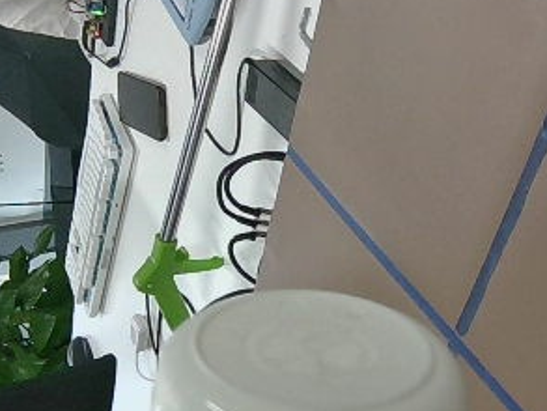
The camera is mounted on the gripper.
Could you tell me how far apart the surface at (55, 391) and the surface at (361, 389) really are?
943 mm

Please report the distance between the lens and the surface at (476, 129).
545 mm

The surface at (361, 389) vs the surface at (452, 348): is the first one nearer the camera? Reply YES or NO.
YES

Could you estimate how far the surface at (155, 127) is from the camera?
1170 mm

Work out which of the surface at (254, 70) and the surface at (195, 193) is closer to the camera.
The surface at (254, 70)

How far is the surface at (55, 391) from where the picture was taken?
1026 mm

